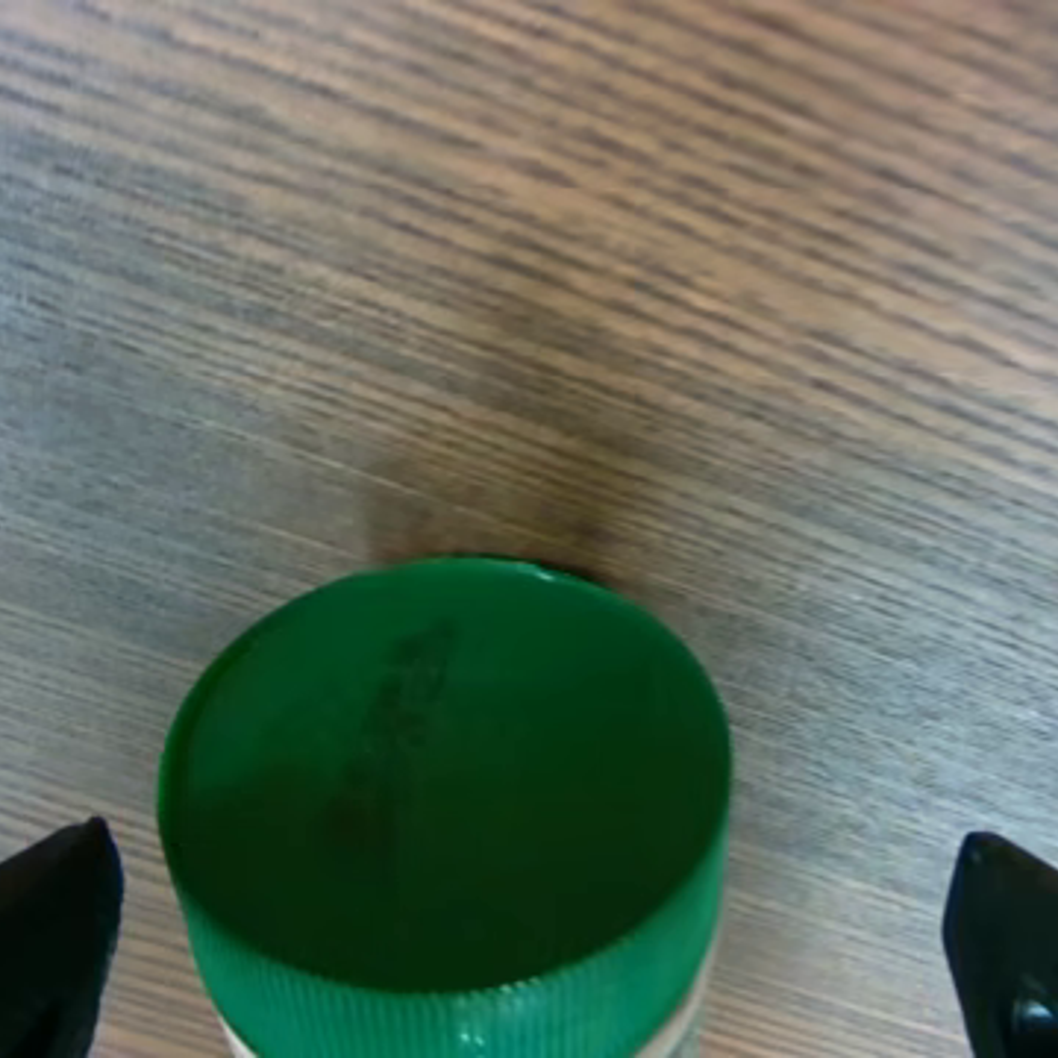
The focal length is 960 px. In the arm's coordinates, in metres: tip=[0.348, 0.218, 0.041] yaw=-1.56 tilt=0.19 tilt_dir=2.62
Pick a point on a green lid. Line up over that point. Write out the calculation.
Green lid: at (445, 759)
Spot straight below the gripper: (529, 877)
Gap right in the picture ~ -0.010 m
Gap up in the picture ~ 0.004 m
Picture right, in the arm's axes = (cos(yaw), sin(yaw)) = (cos(-1.56), sin(-1.56)) = (0.011, -1.000)
Picture up, in the arm's axes = (-sin(yaw), cos(yaw)) = (1.000, 0.011)
Move = gap right * picture right + gap up * picture up = -0.010 * (0.011, -1.000) + 0.004 * (1.000, 0.011) = (0.004, 0.010) m
Target = tip + move = (0.348, 0.218) + (0.004, 0.010) = (0.352, 0.228) m
Length of the move = sqrt(0.004**2 + 0.010**2) = 0.011 m
Already lined up (within 0.02 m)? 0.011 < 0.02, so yes
